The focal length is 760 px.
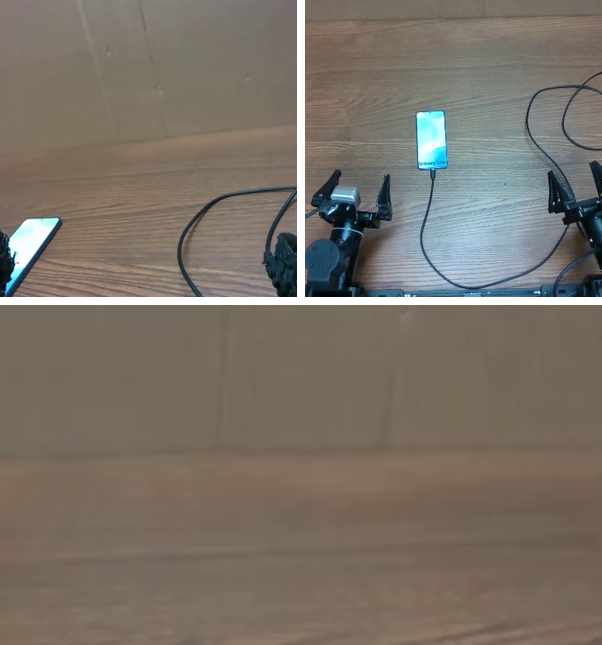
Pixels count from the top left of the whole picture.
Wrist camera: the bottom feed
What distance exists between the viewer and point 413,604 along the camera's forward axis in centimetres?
46.2

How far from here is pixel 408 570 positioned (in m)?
0.497

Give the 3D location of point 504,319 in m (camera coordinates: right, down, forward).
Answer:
(0.158, -0.121, 0.669)

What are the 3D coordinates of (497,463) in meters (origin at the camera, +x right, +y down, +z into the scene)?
(0.159, -0.008, 0.684)

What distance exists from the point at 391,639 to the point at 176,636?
0.117 meters

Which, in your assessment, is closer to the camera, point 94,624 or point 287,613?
point 94,624

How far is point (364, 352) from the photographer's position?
0.641 meters

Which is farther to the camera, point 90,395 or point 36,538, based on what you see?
point 90,395

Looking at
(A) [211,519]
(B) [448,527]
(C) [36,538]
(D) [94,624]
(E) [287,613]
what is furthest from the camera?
(B) [448,527]

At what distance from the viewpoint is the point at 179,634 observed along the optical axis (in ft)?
1.313

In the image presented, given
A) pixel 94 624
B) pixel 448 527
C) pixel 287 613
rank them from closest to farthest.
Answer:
1. pixel 94 624
2. pixel 287 613
3. pixel 448 527

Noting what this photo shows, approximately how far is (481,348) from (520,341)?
3.4 centimetres

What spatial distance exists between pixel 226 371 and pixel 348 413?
11.1cm

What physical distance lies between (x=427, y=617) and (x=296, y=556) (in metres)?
0.091

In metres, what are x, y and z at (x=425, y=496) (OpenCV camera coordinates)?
(0.090, 0.017, 0.606)

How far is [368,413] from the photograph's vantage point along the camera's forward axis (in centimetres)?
66.3

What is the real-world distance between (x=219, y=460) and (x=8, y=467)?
16.7 cm

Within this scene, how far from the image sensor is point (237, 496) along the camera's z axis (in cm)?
56.2

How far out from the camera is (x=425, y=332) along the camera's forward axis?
651 millimetres

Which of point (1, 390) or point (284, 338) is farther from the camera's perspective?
point (284, 338)

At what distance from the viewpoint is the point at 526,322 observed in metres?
0.676

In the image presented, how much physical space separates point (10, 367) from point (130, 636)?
0.265 meters

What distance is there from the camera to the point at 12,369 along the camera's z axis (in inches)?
21.81
